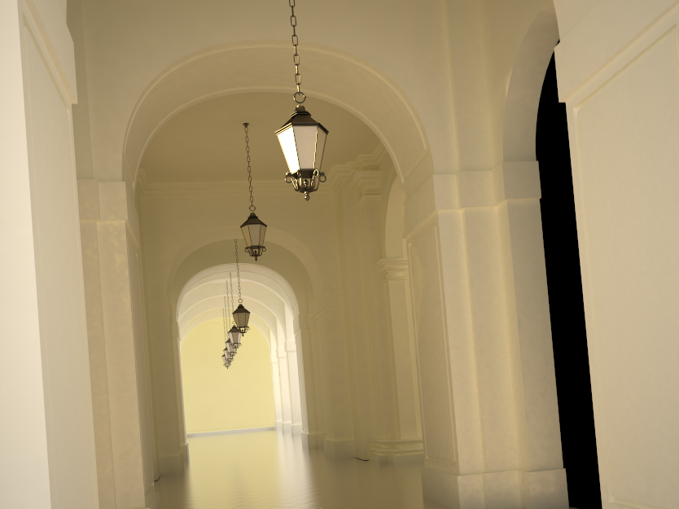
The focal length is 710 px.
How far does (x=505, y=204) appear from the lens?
850 cm

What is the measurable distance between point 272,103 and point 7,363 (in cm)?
1010

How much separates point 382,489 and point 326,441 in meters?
6.80

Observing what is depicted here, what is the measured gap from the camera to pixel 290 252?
71.0ft

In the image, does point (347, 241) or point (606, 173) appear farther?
point (347, 241)

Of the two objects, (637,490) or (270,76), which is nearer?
(637,490)

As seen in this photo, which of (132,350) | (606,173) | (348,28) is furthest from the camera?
(348,28)

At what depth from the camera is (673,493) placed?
4319 millimetres

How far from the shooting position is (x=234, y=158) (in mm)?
15447

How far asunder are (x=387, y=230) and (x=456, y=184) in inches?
249

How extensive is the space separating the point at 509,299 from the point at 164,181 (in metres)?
10.3

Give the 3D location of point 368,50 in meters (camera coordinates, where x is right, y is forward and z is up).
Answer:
(0.34, 8.96, 2.37)

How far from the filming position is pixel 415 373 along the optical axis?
596 inches

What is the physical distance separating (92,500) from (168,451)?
11.9 metres

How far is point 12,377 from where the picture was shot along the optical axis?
3287 millimetres

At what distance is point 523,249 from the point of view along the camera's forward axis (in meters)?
8.37

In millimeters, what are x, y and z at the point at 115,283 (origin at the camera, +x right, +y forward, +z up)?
(-2451, 7847, -314)

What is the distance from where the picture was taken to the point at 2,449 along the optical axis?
10.5ft

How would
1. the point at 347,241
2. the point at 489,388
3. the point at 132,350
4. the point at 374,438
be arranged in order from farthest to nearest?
the point at 347,241
the point at 374,438
the point at 489,388
the point at 132,350

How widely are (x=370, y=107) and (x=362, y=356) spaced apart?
23.7ft

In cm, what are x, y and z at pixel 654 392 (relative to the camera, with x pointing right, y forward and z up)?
(204, 454, -89)

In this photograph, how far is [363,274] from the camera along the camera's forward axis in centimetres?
1606
